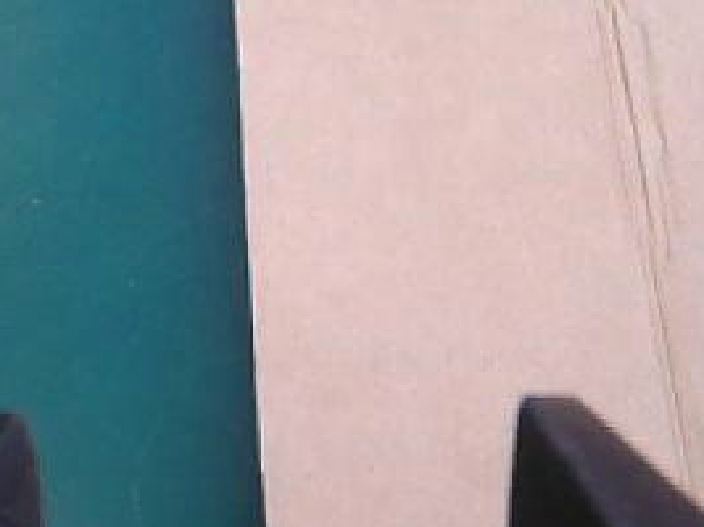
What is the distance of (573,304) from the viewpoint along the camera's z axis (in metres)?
0.33

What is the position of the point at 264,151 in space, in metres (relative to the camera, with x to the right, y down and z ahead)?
(-0.022, -0.029, 0.333)

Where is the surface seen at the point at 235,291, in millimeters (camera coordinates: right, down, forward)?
(-30, 7, 332)

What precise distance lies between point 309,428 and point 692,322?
0.10 m

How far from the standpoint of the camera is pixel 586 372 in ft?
1.05

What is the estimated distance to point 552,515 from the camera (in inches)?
4.16

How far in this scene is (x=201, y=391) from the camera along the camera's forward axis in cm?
32.6

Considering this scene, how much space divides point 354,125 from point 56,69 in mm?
85

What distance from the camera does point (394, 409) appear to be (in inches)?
12.54

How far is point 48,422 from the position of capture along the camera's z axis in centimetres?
32.6

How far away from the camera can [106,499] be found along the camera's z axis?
12.62 inches

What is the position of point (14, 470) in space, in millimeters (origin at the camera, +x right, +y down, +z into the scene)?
(-28, 17, 108)

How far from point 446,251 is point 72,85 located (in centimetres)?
11.2

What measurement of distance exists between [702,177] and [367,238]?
0.277ft

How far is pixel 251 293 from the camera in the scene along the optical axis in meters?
0.33

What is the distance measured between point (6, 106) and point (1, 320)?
0.06m

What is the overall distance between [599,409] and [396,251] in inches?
2.40

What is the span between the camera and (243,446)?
32.2cm
